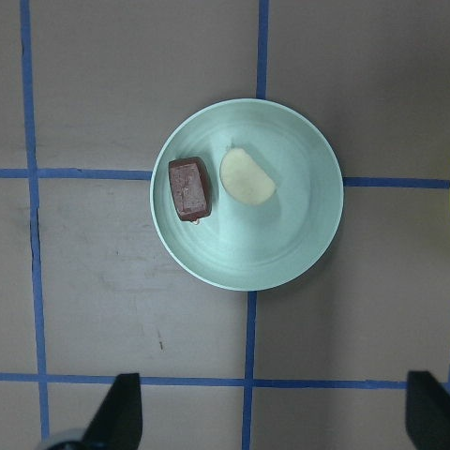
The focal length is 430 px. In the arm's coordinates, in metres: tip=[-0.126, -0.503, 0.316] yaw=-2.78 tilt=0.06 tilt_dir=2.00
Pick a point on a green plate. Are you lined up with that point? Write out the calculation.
Green plate: pixel (246, 247)
Going straight down, the gripper lands at: (247, 229)
Offset right in the picture ≈ -0.001 m
Offset up in the picture ≈ -0.021 m
Picture right, in the arm's axes = (cos(yaw), sin(yaw)) = (cos(-2.78), sin(-2.78)) = (-0.935, -0.354)
Picture up, in the arm's axes = (-sin(yaw), cos(yaw)) = (0.354, -0.935)
Move = offset right * picture right + offset up * picture up = -0.001 * (-0.935, -0.354) + (-0.021) * (0.354, -0.935) = (-0.006, 0.020) m
New position = tip + move = (-0.126, -0.503) + (-0.006, 0.020) = (-0.132, -0.483) m
Distance to move = sqrt((-0.006)^2 + 0.020^2) = 0.021 m
Lined up (within 0.02 m)? 0.021 >= 0.02, so no
